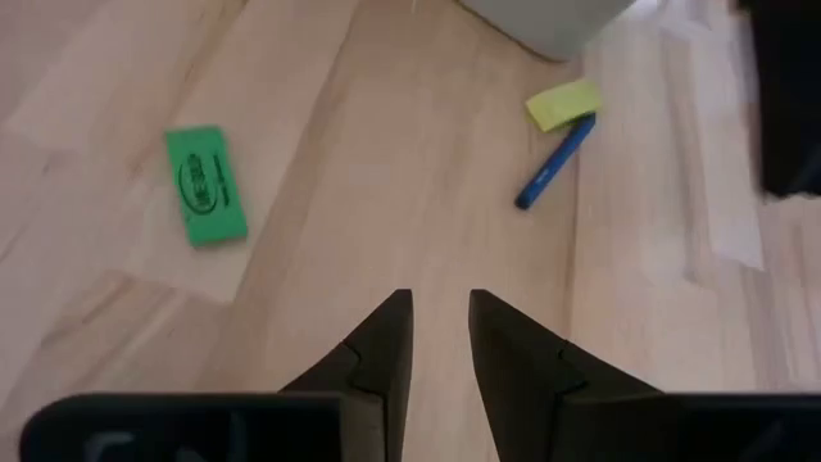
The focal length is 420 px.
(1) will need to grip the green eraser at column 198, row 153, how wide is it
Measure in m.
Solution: My estimate is 0.019 metres.
